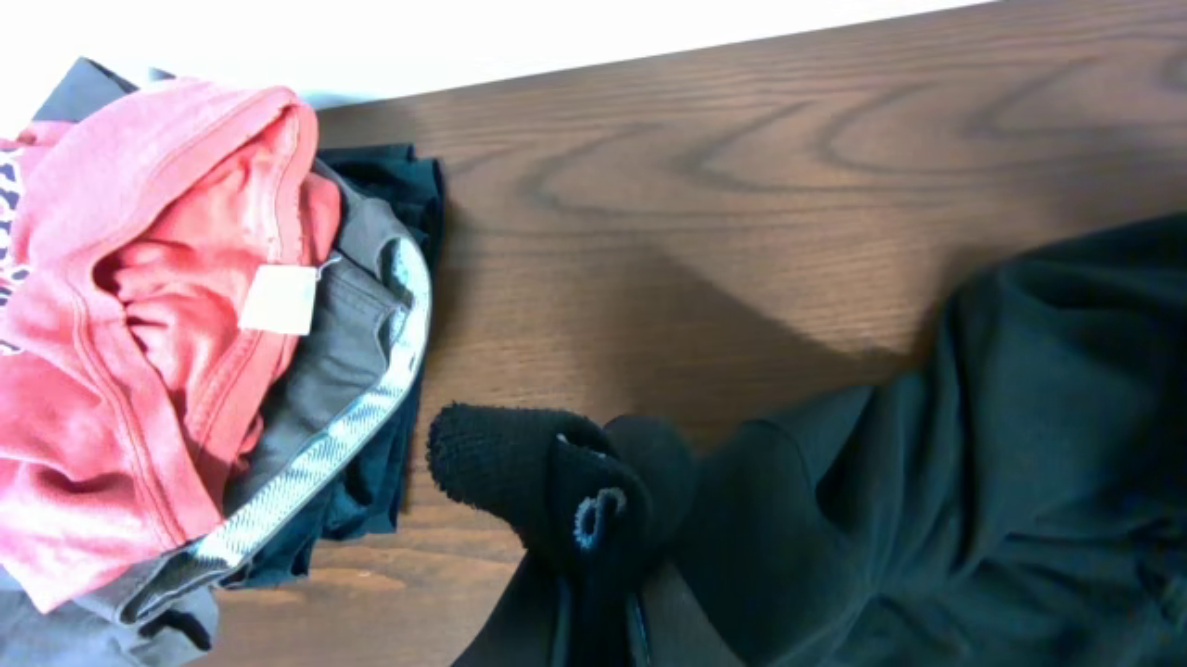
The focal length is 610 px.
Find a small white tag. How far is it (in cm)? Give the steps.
Pixel: (279, 306)
Opposite edges: (248, 294), (314, 302)
Span in pixels = √((314 − 248)² + (302 − 294)²) = 66 px
Physical span ≈ 3.3 cm
Depth = focal length × physical span ÷ span in pixels = 610 × 3.3 ÷ 66 = 30.5 cm
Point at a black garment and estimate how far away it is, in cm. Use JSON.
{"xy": [933, 521], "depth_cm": 30.9}
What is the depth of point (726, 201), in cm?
40.4
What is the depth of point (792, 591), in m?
0.290
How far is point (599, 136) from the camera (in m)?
0.431
